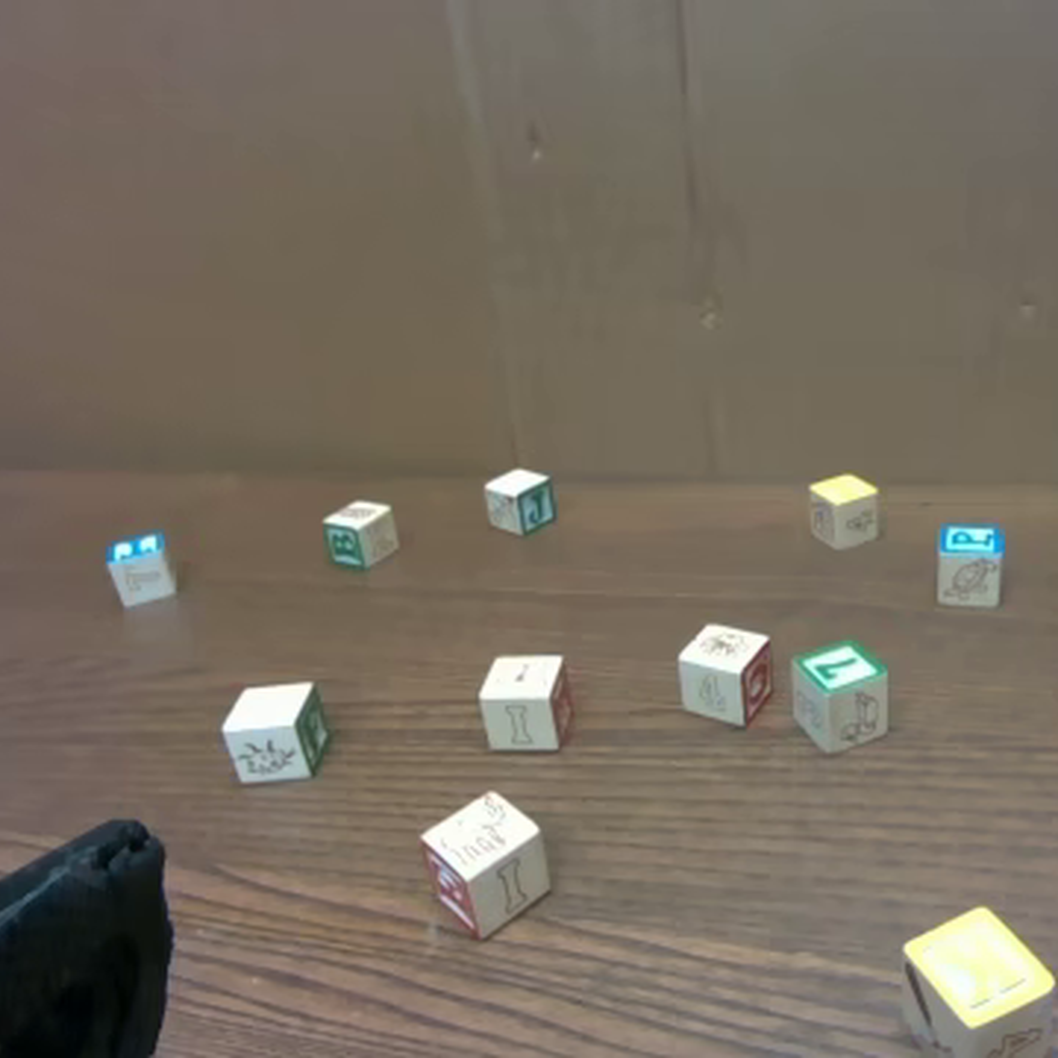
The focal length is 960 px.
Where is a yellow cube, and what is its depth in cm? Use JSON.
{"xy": [980, 983], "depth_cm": 25.1}
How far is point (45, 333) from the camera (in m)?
0.770
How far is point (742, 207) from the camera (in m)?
0.552
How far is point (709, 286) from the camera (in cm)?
58.1
